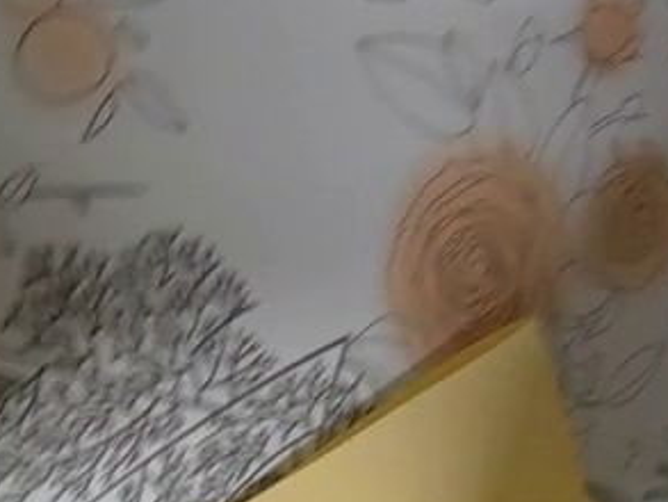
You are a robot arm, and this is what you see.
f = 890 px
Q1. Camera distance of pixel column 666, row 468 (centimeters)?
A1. Estimated at 18.9 centimeters.

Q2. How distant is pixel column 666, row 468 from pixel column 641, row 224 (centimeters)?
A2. Approximately 5.4 centimeters.

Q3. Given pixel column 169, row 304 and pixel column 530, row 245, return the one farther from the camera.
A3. Pixel column 530, row 245, by depth.

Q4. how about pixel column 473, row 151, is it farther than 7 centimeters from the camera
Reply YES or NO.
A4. YES

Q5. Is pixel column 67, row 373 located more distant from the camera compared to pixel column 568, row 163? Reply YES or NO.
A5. NO

